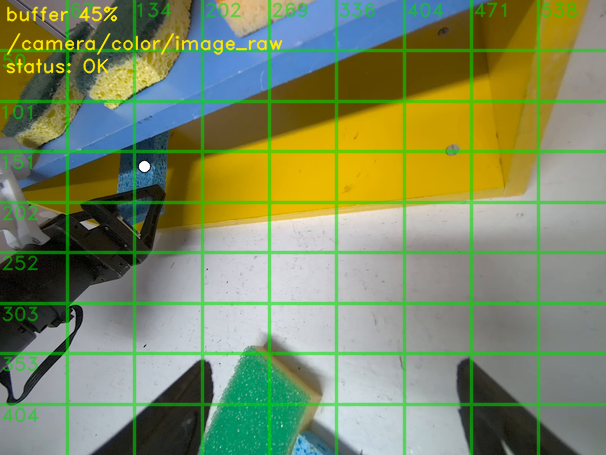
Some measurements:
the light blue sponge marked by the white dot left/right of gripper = left
